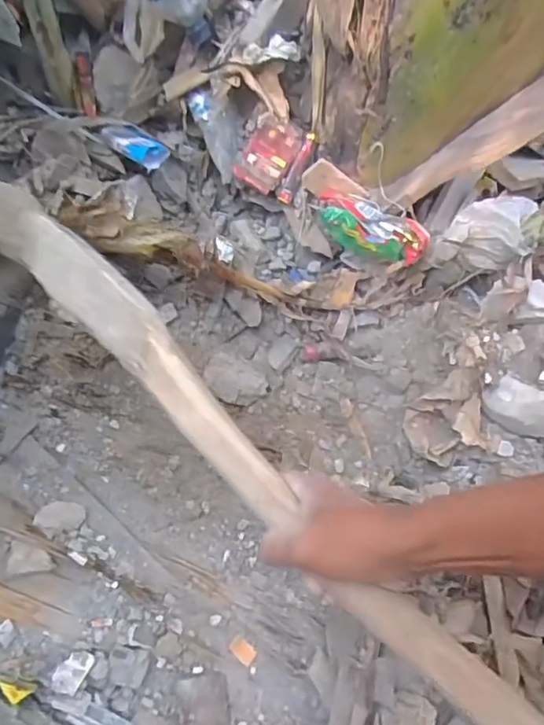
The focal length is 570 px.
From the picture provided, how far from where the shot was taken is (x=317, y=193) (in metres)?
0.93

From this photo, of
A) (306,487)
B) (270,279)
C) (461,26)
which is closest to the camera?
(306,487)

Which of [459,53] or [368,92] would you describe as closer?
[459,53]

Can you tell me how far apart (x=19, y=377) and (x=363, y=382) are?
52.6 centimetres

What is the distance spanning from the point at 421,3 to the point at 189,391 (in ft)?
1.72

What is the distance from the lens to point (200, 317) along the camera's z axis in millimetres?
926

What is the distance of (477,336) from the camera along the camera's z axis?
873mm

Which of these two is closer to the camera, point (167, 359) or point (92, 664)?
point (167, 359)

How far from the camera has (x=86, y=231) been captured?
2.495ft

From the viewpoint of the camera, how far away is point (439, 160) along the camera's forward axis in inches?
32.36

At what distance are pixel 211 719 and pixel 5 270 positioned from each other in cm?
60.7

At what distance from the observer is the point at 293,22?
2.577 feet

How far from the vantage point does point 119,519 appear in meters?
0.83

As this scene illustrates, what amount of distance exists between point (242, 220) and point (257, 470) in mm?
594

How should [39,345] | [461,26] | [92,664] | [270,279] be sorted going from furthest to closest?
[270,279]
[39,345]
[92,664]
[461,26]

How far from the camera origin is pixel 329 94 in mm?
820

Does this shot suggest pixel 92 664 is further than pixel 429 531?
Yes

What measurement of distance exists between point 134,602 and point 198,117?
71.7cm

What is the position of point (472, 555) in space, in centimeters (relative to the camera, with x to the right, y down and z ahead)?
(12.7, 12.2, 36.2)

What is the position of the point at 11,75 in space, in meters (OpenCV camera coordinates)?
(-0.397, -0.437, 0.873)

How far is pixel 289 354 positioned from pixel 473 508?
0.61 meters

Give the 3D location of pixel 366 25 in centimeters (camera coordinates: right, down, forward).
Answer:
(11.6, -41.4, 70.4)

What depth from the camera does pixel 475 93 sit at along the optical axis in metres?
0.75
